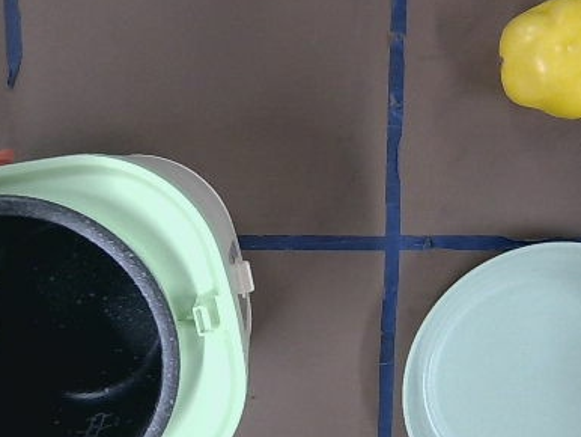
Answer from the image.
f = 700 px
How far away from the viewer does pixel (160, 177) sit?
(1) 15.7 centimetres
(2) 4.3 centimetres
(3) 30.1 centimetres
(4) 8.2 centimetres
(3)

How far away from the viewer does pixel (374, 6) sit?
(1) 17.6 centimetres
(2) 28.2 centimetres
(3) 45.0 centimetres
(3)

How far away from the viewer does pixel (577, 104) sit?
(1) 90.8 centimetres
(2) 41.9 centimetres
(2)

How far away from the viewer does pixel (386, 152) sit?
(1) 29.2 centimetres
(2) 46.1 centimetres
(2)

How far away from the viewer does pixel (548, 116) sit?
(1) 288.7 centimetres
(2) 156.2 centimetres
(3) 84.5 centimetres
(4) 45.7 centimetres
(4)

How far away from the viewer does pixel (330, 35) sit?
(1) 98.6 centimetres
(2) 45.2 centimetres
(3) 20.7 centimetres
(2)

